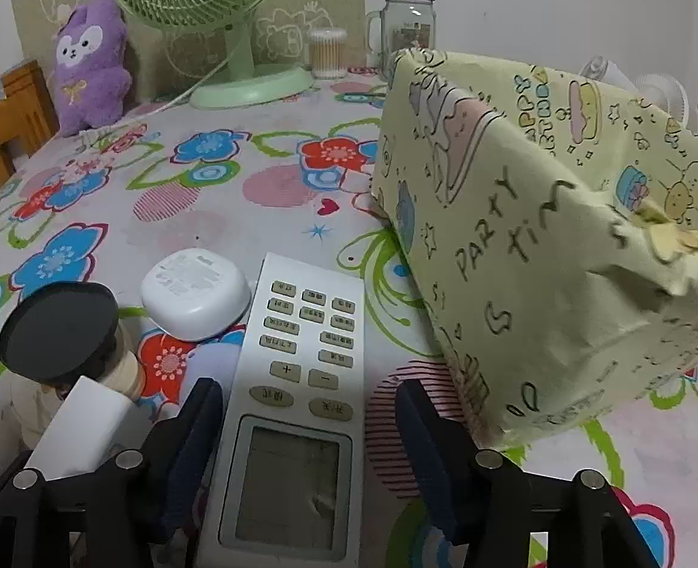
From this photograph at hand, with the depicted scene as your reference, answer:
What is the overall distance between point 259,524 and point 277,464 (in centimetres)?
1.9

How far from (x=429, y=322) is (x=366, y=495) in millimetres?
81

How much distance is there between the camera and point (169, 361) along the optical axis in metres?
0.15

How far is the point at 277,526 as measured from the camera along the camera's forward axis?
0.08m

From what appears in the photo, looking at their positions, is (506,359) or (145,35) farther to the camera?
(145,35)

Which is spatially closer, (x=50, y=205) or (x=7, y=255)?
(x=7, y=255)

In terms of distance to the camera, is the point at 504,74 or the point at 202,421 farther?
the point at 504,74

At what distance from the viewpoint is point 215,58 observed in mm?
488

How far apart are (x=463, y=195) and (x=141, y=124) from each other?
1.464 ft

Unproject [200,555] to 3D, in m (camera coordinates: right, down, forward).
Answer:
(-0.035, 0.068, 0.069)

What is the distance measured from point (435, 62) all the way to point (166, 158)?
25.4cm

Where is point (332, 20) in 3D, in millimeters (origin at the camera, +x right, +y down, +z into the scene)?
(-14, -422, 487)

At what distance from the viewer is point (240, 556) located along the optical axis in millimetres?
71

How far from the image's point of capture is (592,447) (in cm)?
11.6

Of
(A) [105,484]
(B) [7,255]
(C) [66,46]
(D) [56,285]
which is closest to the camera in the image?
(A) [105,484]

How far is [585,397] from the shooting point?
83mm

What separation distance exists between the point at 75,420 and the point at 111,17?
1.852 ft

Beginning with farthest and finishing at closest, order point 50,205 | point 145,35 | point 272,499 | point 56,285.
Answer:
1. point 145,35
2. point 50,205
3. point 56,285
4. point 272,499

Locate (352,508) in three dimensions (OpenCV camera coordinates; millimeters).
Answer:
(3, 63, 91)

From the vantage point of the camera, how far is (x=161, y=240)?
0.21 m

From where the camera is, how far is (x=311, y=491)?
0.09 meters

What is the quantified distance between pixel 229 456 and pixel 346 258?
124 millimetres

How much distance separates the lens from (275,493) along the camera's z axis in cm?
8.7
